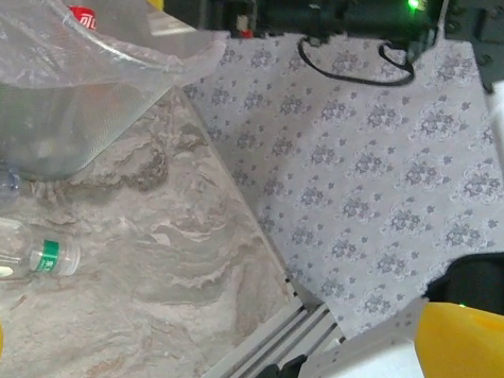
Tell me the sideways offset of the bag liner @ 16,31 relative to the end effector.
Approximately 6.7 in left.
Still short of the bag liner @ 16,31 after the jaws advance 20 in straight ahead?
No.
